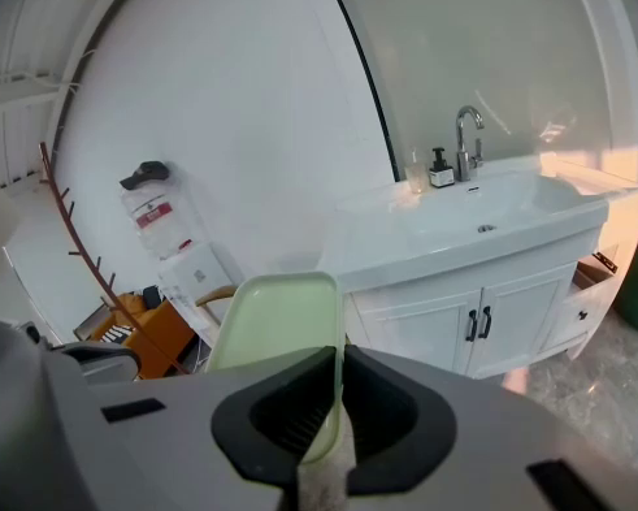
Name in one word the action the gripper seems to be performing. Holding
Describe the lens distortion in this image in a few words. Strong wide-angle, fisheye-style curving
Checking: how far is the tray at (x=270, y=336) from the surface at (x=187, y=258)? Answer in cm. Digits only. 109.1
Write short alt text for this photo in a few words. Gripper holding green tray near white sink
